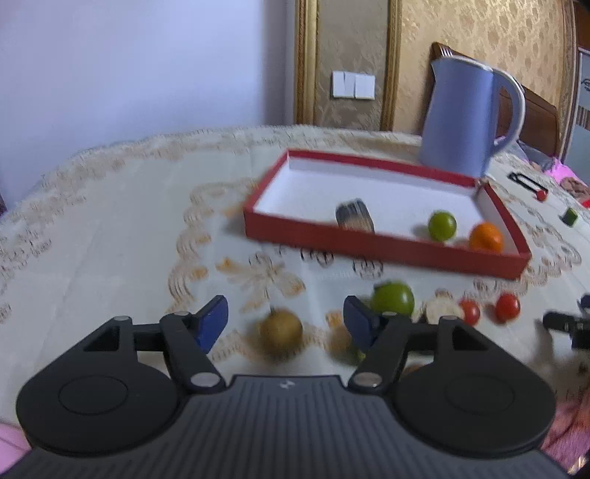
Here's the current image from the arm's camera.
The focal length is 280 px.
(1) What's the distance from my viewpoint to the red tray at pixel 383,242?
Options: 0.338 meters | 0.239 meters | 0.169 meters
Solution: 0.239 meters
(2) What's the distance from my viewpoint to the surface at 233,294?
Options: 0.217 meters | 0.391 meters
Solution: 0.217 meters
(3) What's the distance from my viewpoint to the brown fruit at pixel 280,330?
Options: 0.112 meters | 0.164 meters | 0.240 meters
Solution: 0.164 meters
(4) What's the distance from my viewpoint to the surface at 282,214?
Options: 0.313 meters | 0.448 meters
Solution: 0.313 meters
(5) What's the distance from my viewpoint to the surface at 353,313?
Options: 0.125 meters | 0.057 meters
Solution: 0.125 meters
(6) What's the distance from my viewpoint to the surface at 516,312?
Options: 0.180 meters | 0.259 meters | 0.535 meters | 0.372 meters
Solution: 0.180 meters
